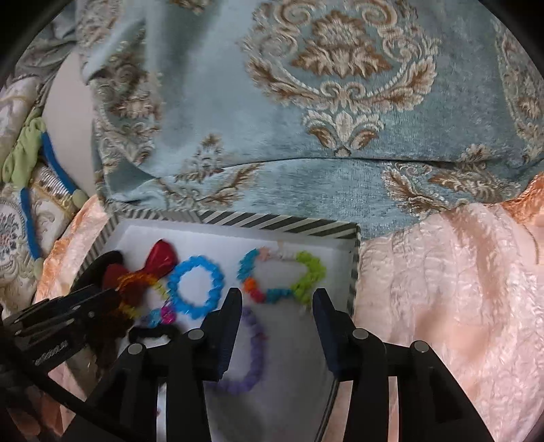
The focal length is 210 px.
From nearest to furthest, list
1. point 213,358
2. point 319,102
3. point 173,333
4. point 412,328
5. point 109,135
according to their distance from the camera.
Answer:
point 213,358, point 412,328, point 173,333, point 319,102, point 109,135

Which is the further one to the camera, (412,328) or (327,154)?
(327,154)

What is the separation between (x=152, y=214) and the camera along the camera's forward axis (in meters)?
0.225

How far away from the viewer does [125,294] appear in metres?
0.169

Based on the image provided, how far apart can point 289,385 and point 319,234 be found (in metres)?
0.115

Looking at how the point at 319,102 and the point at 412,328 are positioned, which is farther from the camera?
the point at 319,102

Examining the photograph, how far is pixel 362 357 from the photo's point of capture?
2.49 inches

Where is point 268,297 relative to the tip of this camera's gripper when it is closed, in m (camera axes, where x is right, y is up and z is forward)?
(-0.006, -0.007, 0.030)

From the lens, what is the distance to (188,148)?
0.845ft

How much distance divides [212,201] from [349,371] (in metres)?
0.224

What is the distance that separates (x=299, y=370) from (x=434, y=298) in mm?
109

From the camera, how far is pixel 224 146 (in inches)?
9.16

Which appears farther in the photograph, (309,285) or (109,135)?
(109,135)

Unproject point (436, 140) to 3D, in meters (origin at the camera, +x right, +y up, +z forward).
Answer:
(0.172, 0.107, 0.152)

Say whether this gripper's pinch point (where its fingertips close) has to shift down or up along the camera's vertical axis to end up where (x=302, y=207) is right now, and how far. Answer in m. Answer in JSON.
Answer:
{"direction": "up", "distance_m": 0.071}

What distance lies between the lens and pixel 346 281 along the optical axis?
14.9 centimetres

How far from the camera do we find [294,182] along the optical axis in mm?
213

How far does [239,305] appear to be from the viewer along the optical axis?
11.0cm

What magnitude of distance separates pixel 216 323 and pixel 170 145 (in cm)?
28.5

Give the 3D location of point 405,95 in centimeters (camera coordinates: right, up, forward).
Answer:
(13.2, 14.6, 14.0)

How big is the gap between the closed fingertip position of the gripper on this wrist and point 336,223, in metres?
0.069

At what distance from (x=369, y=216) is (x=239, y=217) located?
0.384 feet

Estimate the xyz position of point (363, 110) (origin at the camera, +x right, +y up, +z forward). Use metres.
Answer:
(0.090, 0.132, 0.167)

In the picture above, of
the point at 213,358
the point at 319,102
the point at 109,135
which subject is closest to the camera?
the point at 213,358

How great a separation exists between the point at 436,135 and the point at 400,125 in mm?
43

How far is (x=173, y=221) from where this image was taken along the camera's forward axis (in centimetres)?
21.9

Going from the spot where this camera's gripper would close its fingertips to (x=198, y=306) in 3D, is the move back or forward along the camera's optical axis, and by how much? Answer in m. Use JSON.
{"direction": "forward", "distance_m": 0.040}
